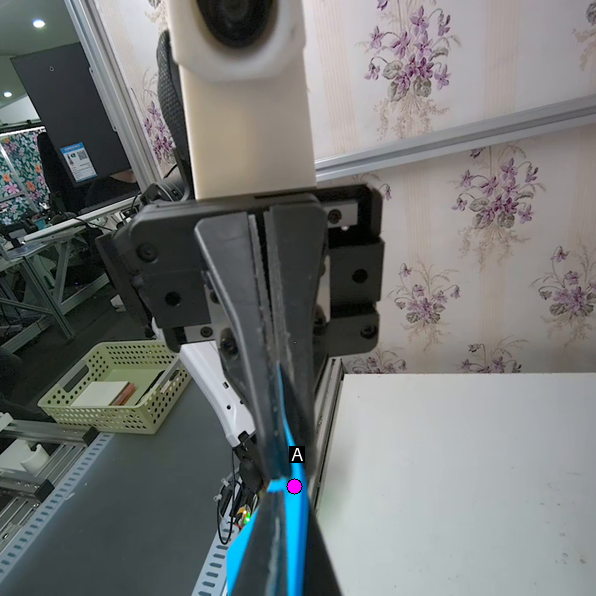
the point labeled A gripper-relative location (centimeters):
right by 0.3; up by 2.4; back by 1.2
